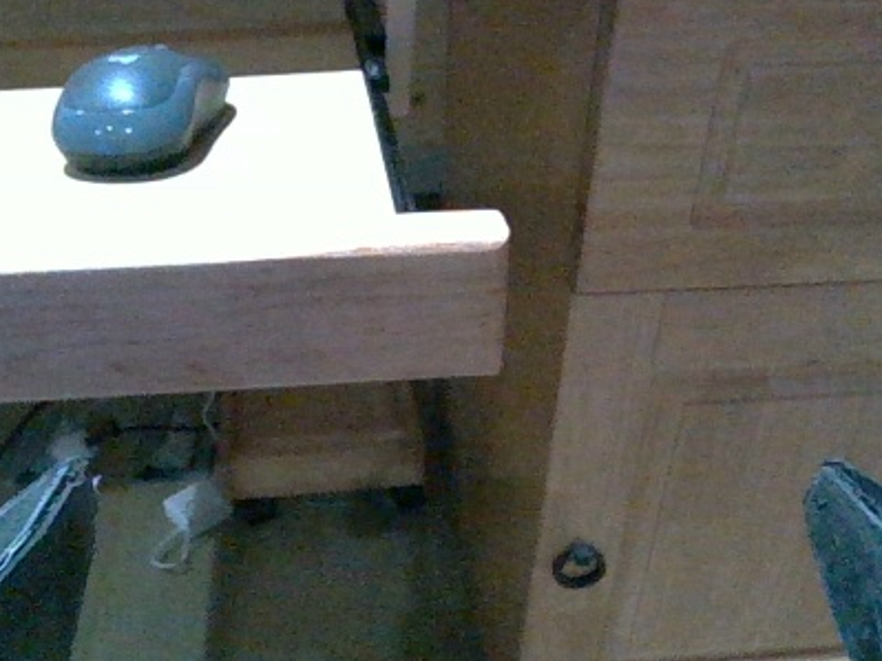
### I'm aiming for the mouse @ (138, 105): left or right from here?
left

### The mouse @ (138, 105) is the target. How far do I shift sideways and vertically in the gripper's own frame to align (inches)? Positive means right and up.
[-3.8, -1.3]

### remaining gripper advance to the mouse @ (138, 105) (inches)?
9.6

